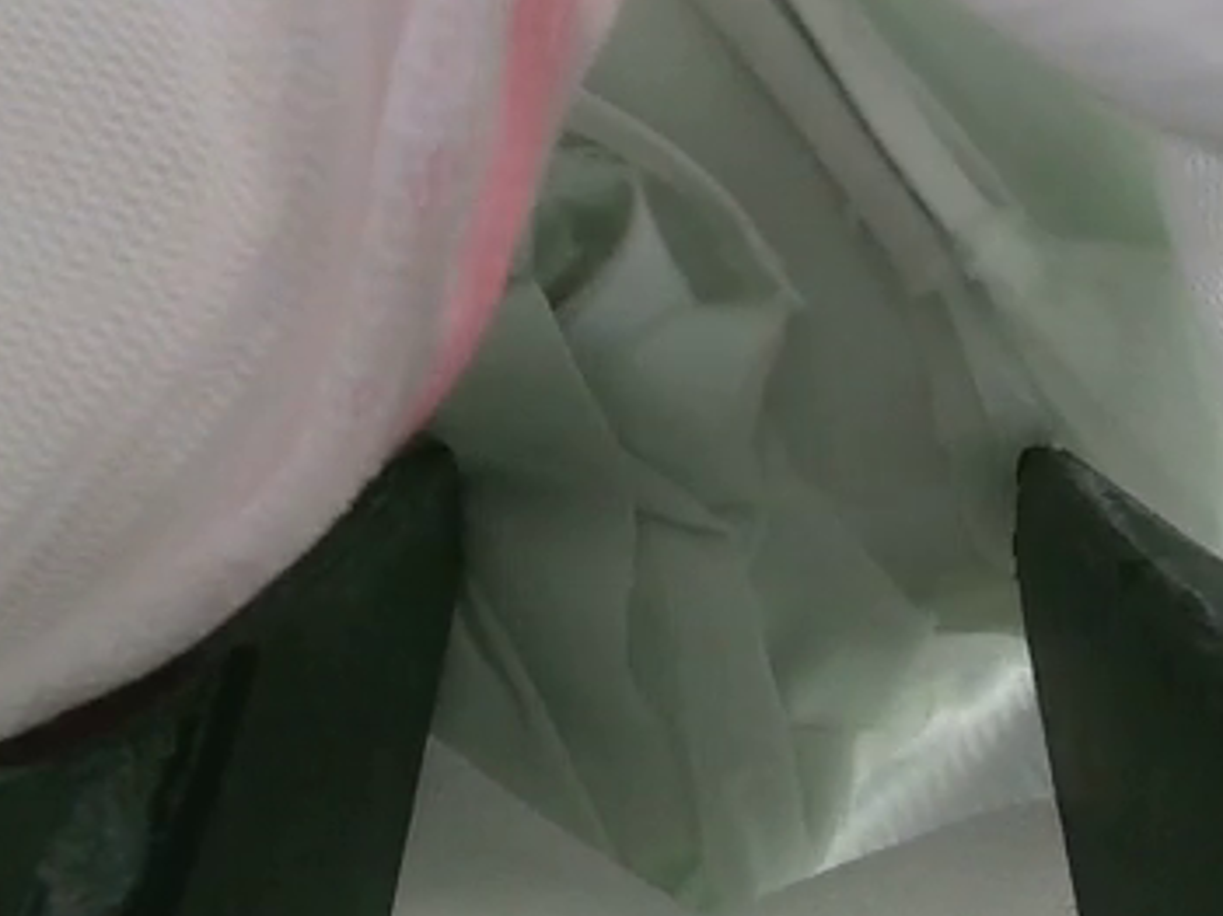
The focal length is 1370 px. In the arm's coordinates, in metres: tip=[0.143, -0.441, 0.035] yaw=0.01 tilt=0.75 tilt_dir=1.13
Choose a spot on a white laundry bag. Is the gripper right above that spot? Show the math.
White laundry bag: pixel (75, 127)
Spot straight below the gripper: (725, 491)
Error right in the image ≈ -0.058 m
Error up in the image ≈ 0.044 m
Image right, in the arm's axes = (cos(yaw), sin(yaw)) = (cos(0.01), sin(0.01)) = (1.000, 0.010)
Image up, in the arm's axes = (-sin(yaw), cos(yaw)) = (-0.010, 1.000)
Move = error right * image right + error up * image up = -0.058 * (1.000, 0.010) + 0.044 * (-0.010, 1.000) = (-0.058, 0.043) m
Goal = tip + move = (0.143, -0.441) + (-0.058, 0.043) = (0.085, -0.398) m
Distance to move = sqrt((-0.058)^2 + 0.043^2) = 0.072 m
Lined up (within 0.02 m)? 0.072 >= 0.02, so no
